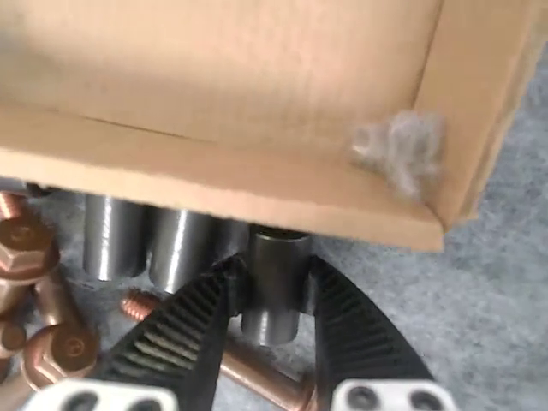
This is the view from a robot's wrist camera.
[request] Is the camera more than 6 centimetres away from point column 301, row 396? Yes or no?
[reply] Yes.
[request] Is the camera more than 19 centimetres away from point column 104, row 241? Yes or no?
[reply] No.
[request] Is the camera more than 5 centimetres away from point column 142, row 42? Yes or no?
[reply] Yes.
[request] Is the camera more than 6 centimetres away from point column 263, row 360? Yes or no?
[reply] Yes.
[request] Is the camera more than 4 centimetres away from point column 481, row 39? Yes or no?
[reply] Yes.
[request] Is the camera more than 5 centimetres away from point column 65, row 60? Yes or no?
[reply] Yes.
